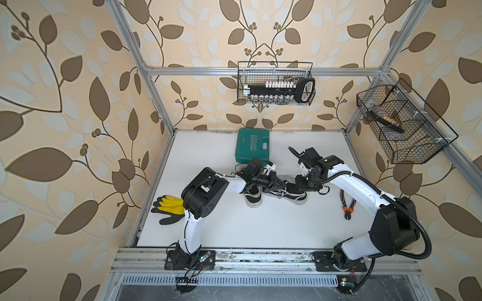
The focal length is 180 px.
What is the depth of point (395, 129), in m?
0.768
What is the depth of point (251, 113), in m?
1.151
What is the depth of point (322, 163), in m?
0.610
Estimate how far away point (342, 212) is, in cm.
89.0
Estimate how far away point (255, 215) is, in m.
0.882
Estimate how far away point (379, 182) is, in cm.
98.3
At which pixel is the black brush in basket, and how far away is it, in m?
(383, 117), 0.766 m
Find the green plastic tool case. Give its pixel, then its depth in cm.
(252, 143), 109.2 cm
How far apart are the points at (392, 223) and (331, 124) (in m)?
0.901
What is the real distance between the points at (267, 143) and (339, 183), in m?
0.606
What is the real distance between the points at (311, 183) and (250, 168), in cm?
25.1
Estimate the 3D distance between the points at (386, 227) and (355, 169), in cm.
68.8
